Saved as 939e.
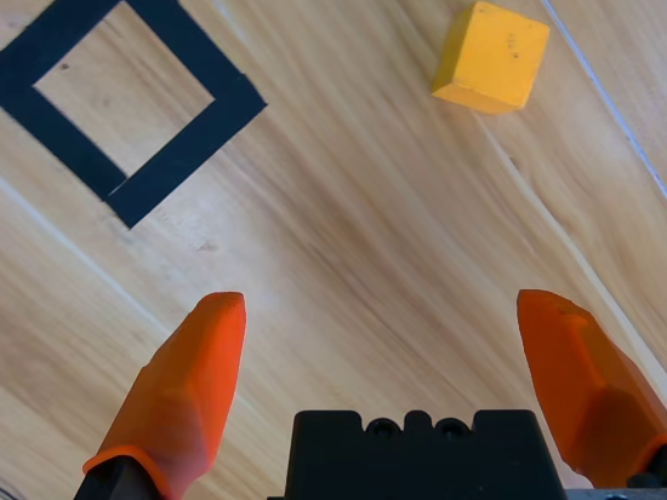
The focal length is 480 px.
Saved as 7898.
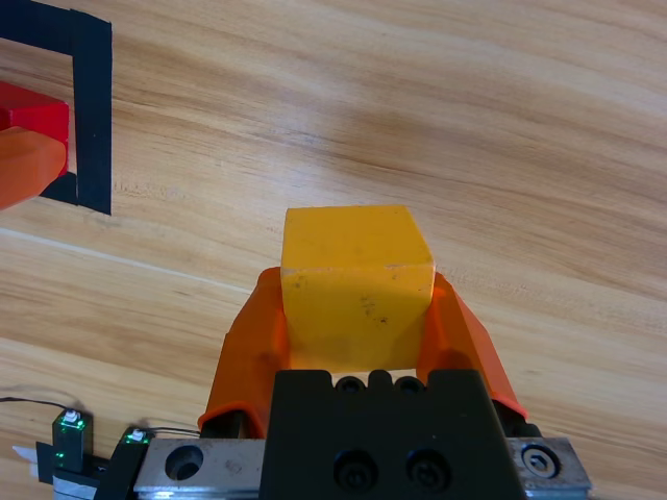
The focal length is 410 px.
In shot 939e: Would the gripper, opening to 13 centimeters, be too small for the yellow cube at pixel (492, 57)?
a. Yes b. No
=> b.
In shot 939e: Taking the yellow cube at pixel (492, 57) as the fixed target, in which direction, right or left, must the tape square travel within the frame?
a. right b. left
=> a.
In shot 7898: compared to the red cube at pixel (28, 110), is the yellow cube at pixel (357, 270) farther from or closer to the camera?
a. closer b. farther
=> a.
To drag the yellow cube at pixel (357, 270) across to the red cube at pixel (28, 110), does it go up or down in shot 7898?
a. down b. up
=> b.
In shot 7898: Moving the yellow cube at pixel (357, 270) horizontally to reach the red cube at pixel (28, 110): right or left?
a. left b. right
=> a.
